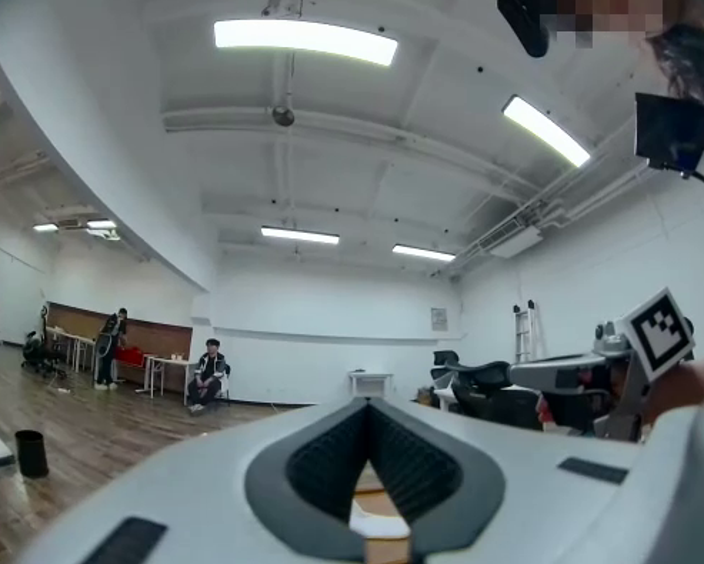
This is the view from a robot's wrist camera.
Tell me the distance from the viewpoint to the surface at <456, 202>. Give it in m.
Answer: ~3.24 m
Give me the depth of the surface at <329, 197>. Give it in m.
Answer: ~3.40 m
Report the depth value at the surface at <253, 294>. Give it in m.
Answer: ~4.33 m
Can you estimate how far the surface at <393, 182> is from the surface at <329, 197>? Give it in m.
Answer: ~1.05 m
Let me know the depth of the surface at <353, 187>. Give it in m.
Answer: ~3.19 m
